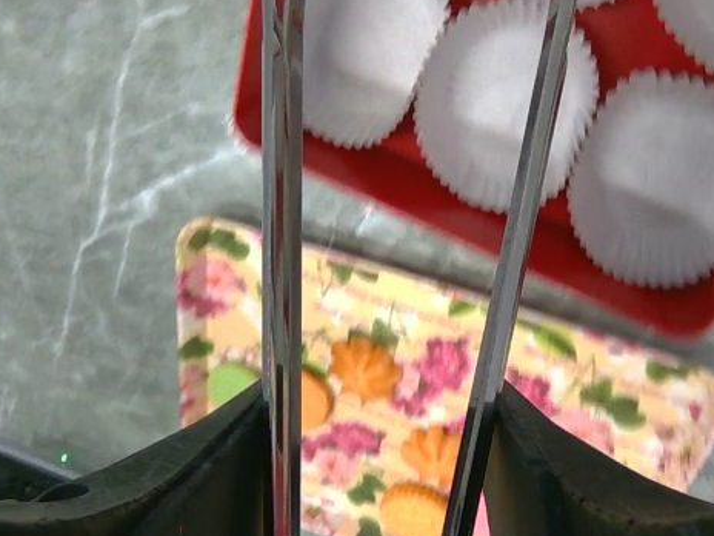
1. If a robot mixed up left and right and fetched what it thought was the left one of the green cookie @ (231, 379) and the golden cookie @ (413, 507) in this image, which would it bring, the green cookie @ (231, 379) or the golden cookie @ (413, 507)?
the golden cookie
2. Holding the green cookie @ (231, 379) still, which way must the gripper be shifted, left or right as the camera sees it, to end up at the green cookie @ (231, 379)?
left
